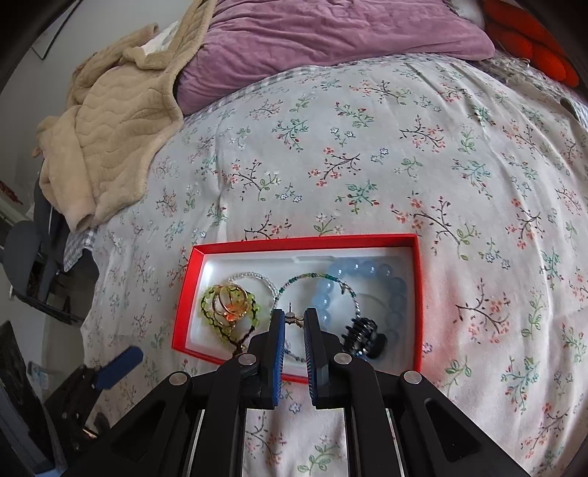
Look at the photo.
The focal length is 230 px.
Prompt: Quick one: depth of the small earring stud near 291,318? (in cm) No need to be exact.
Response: Close to 15cm.

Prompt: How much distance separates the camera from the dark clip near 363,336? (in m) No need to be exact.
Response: The camera is 0.12m from the dark clip near 363,336.

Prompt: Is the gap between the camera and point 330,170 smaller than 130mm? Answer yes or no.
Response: No.

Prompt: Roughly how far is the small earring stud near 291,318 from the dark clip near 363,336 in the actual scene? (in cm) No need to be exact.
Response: roughly 5cm

